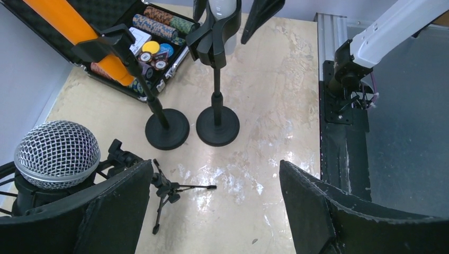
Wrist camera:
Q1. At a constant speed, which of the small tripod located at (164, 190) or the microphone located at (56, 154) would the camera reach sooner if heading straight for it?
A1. the microphone

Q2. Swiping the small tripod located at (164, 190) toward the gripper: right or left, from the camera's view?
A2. right

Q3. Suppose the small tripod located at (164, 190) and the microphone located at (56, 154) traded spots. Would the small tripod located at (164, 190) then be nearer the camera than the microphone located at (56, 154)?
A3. yes

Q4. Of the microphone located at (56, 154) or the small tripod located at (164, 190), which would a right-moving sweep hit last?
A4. the small tripod

